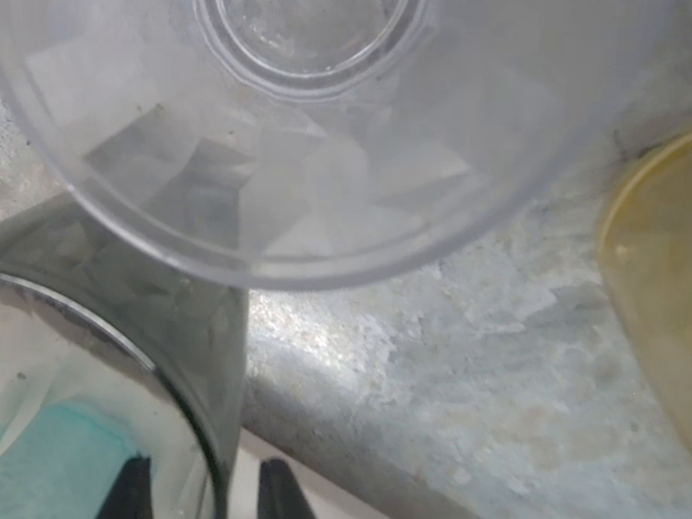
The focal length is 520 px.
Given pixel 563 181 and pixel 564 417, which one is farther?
pixel 564 417

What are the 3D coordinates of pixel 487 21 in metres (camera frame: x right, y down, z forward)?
(0.032, -0.053, 0.130)

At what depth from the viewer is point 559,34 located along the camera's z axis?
5.18 inches

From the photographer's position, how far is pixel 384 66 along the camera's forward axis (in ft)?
0.438

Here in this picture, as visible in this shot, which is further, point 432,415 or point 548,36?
point 432,415

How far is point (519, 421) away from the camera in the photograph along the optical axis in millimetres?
177

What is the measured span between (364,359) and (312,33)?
92 mm

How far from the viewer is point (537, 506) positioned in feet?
0.625

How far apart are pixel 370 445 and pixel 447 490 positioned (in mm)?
27

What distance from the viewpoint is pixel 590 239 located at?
153 mm

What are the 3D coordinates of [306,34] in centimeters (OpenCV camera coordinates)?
(-1.1, -5.4, 13.0)

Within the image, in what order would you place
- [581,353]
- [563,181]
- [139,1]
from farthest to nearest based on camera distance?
[581,353], [563,181], [139,1]

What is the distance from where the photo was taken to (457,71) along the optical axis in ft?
0.441

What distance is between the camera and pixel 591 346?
16.6cm

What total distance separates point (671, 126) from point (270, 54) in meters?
0.095

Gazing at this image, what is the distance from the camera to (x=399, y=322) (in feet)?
0.540

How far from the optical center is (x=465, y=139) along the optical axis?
0.464 feet

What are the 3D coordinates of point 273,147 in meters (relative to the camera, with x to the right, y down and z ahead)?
(-0.021, -0.029, 0.142)

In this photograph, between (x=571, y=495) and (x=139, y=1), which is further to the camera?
(x=571, y=495)

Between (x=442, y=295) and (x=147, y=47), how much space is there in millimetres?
106

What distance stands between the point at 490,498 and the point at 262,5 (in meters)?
0.158

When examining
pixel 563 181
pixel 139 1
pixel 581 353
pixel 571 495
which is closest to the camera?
pixel 139 1
